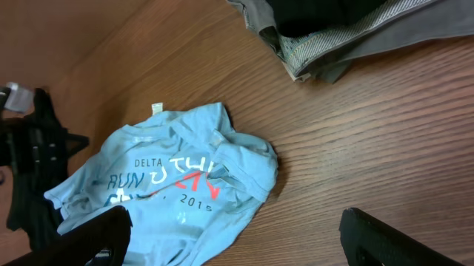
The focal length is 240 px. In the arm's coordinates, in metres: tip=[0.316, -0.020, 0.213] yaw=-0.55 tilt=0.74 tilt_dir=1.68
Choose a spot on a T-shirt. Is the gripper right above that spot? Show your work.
T-shirt: at (187, 171)
Where the gripper would land: (326, 182)
Offset right in the image ≈ -0.214 m
Offset up in the image ≈ 0.010 m
Image right, in the arm's axes = (cos(yaw), sin(yaw)) = (cos(-0.55), sin(-0.55)) = (0.853, -0.523)
Image up, in the arm's axes = (-sin(yaw), cos(yaw)) = (0.523, 0.853)
Move = offset right × image right + offset up × image up = -0.214 × (0.853, -0.523) + 0.010 × (0.523, 0.853) = (-0.177, 0.120) m
Goal = tip + move = (0.316, -0.020) + (-0.177, 0.120) = (0.139, 0.100) m
Distance to move = √((-0.177)² + 0.120²) = 0.214 m
Lined up (within 0.02 m)? 0.214 ≥ 0.02, so no
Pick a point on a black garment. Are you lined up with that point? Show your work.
Black garment: at (305, 17)
Where the gripper would land: (326, 182)
Offset right in the image ≈ 0.008 m, after correcting for the viewing angle (in raw pixels, the point is left of the landing spot)
Offset up in the image ≈ 0.147 m
Image right, in the arm's axes = (cos(yaw), sin(yaw)) = (cos(-0.55), sin(-0.55)) = (0.853, -0.523)
Image up, in the arm's axes = (-sin(yaw), cos(yaw)) = (0.523, 0.853)
Move = offset right × image right + offset up × image up = 0.008 × (0.853, -0.523) + 0.147 × (0.523, 0.853) = (0.084, 0.121) m
Goal = tip + move = (0.316, -0.020) + (0.084, 0.121) = (0.400, 0.101) m
Distance to move = √(0.084² + 0.121²) = 0.147 m
Lined up (within 0.02 m)? 0.147 ≥ 0.02, so no
